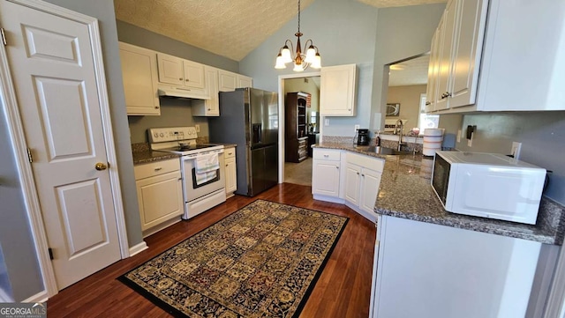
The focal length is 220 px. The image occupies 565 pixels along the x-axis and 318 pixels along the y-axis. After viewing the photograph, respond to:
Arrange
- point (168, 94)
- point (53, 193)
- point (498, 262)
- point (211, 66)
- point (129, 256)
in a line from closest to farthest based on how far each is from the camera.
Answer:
point (498, 262) → point (53, 193) → point (129, 256) → point (168, 94) → point (211, 66)

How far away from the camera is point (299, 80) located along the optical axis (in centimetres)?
652

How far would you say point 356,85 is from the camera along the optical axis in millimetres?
3436

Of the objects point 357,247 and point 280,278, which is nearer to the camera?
point 280,278

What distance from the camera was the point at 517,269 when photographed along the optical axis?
90 centimetres

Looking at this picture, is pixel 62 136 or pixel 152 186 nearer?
pixel 62 136

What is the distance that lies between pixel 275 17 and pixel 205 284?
396 centimetres

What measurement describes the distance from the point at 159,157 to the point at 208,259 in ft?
4.20

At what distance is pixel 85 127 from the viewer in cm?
175

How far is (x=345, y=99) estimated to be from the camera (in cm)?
341

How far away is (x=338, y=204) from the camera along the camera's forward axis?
3.40 metres

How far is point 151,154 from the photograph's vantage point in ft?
8.77

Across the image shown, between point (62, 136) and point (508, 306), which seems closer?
point (508, 306)

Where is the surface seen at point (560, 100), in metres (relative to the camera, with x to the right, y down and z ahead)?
(1.00, -0.21, 0.79)

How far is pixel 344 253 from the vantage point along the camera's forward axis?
7.13 ft

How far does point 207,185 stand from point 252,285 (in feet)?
5.75

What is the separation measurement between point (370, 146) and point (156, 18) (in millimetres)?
3365

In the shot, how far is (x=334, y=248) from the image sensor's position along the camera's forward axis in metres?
2.24

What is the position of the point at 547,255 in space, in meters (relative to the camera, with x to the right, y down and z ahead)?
(1.01, 0.37, 0.83)

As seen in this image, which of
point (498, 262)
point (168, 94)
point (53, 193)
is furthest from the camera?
point (168, 94)

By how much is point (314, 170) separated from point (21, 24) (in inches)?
126

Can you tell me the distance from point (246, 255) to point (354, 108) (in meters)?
2.68

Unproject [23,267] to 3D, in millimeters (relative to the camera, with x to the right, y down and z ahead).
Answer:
(-1785, 748, 1512)
